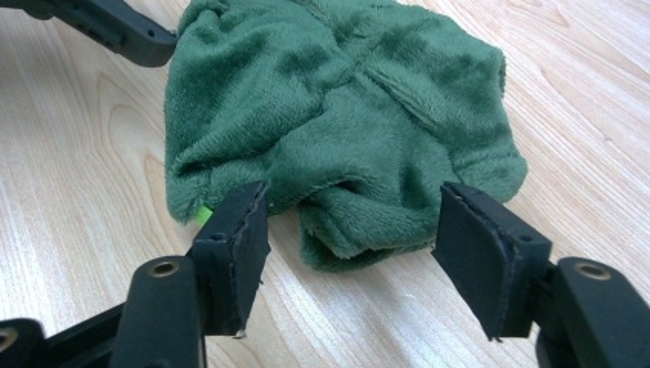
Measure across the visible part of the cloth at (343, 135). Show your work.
Physical size ≈ 13.9 cm
Endpoints: (167, 135), (511, 135)
Size in pixels = 511 − 167 = 344 px
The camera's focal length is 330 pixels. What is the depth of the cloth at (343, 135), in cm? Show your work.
Depth = focal length × physical size ÷ size in pixels = 330 × 13.9 ÷ 344 = 13.3 cm
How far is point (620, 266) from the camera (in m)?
0.16
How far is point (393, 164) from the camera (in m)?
0.12
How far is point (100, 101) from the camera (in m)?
0.19
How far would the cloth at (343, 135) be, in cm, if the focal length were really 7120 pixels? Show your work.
Depth = focal length × physical size ÷ size in pixels = 7120 × 13.9 ÷ 344 = 287.7 cm
